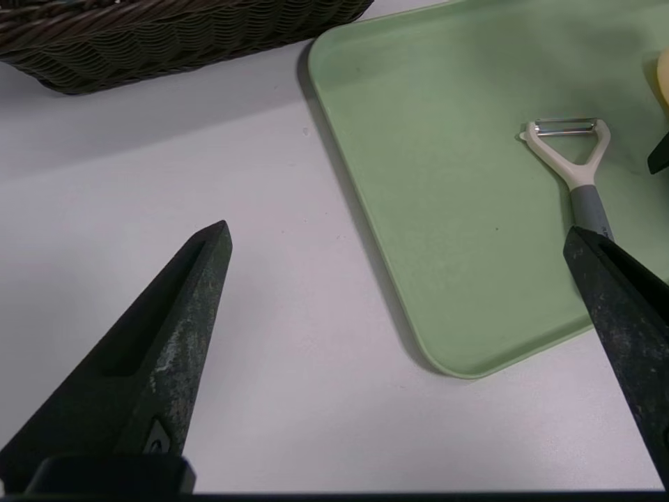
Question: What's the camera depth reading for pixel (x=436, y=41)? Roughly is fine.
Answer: Roughly 14 in

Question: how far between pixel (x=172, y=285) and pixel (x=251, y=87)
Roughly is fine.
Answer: Roughly 11 in

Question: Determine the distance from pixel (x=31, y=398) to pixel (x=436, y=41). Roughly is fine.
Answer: Roughly 15 in

